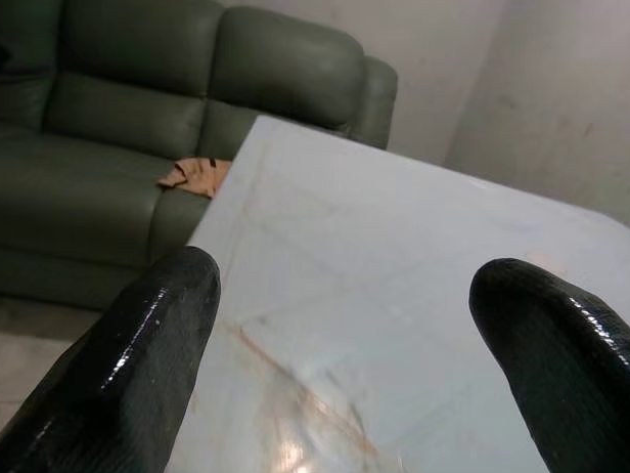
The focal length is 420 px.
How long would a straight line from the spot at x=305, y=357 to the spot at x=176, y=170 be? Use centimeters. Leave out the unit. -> 94.7
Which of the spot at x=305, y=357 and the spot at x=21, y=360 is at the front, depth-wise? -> spot at x=305, y=357
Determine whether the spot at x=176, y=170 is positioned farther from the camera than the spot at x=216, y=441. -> yes
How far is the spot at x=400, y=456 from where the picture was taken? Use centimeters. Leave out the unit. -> 20.0
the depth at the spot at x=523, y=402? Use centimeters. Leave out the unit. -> 8.4
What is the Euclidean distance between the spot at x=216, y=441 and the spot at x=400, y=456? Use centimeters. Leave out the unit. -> 8.9
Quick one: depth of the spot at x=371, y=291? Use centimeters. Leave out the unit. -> 33.1
